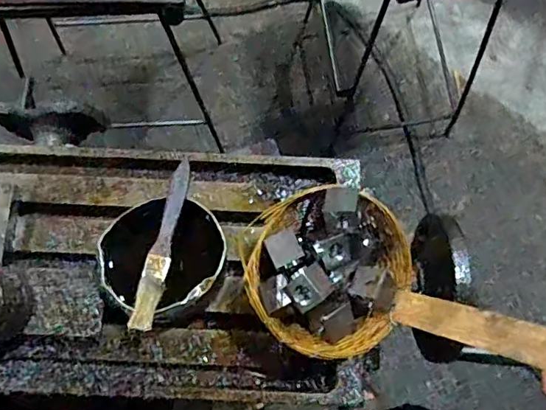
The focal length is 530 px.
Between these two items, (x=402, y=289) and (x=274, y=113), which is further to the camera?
(x=274, y=113)

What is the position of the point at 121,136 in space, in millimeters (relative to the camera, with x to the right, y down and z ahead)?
(-413, -188, 1424)

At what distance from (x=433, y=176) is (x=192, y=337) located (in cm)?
115.2

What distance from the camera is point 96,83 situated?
1.542m

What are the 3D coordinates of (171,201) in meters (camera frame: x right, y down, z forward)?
(-0.091, -0.003, 0.466)

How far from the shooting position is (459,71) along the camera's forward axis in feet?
4.928

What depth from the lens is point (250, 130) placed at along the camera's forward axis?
4.987 ft

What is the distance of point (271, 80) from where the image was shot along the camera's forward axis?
1.545 meters

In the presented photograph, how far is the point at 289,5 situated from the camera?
1.561 meters

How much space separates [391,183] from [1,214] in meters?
1.144

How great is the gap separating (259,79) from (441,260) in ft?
3.678

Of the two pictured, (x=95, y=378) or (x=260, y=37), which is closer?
(x=95, y=378)

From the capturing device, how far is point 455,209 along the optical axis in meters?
1.470

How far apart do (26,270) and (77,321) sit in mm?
89

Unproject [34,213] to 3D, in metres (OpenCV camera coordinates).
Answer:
(-0.242, 0.009, 0.527)

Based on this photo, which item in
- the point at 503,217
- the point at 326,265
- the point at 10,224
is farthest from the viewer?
the point at 503,217

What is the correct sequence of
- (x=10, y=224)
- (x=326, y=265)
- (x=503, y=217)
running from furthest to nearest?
(x=503, y=217)
(x=10, y=224)
(x=326, y=265)

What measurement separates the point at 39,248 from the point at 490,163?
1273mm

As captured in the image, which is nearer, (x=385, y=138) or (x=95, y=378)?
(x=95, y=378)

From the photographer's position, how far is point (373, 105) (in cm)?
155.7

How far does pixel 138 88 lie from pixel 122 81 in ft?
0.159

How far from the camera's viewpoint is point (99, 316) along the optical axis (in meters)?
0.465

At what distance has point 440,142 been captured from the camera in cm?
149.3
